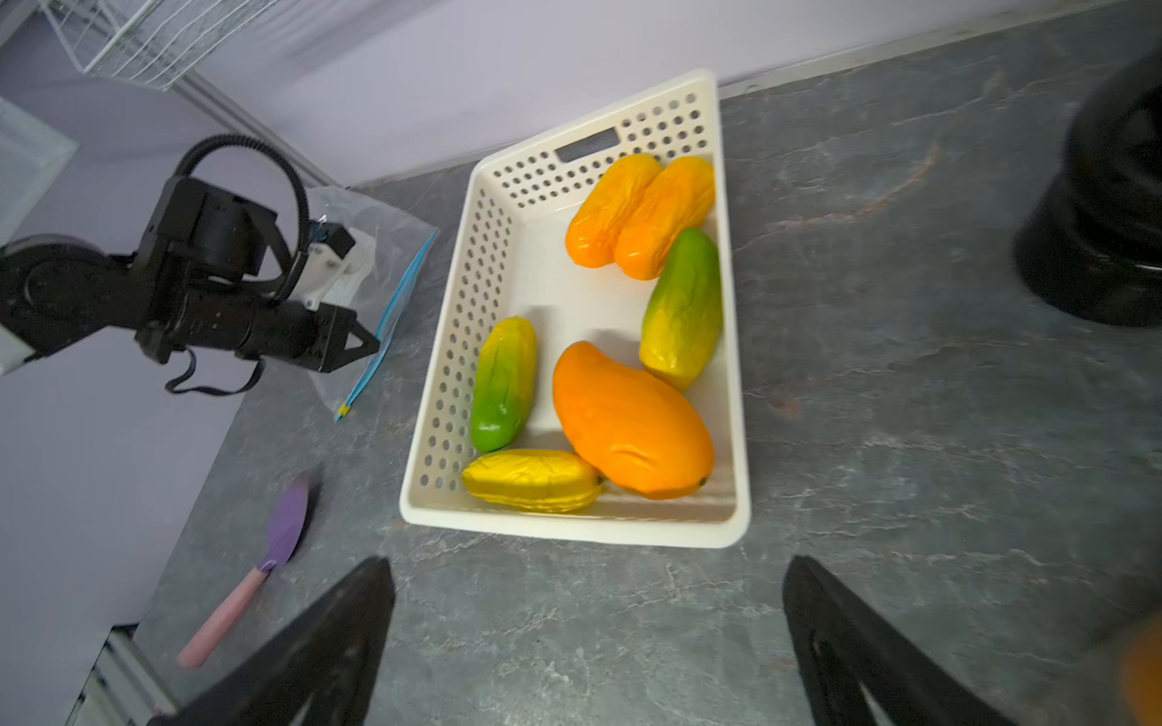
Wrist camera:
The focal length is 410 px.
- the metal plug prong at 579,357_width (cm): Not in view
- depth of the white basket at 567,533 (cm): 25
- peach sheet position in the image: Peach sheet not visible
